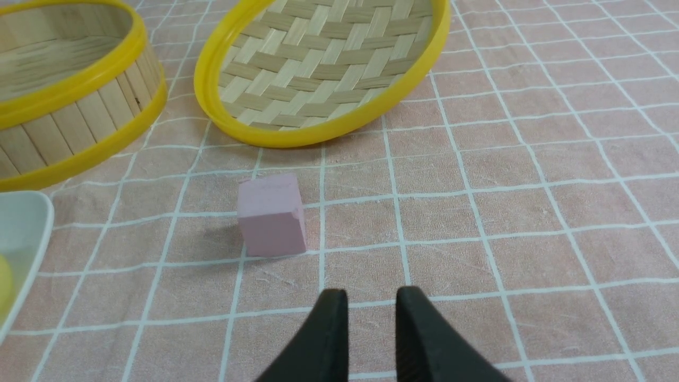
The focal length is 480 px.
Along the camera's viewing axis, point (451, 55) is 451 mm out.
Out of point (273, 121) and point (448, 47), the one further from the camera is point (448, 47).
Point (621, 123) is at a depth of 348 mm.
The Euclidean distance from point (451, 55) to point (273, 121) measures 185 mm.
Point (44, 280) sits 288 mm from the camera.
